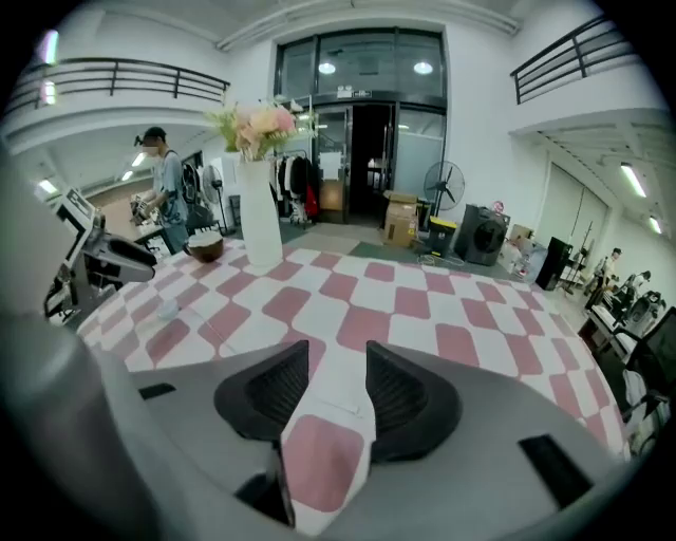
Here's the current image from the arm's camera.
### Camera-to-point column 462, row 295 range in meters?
approximately 0.28 m

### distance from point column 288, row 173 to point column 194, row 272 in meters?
approximately 2.90 m

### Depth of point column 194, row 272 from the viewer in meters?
approximately 0.33 m

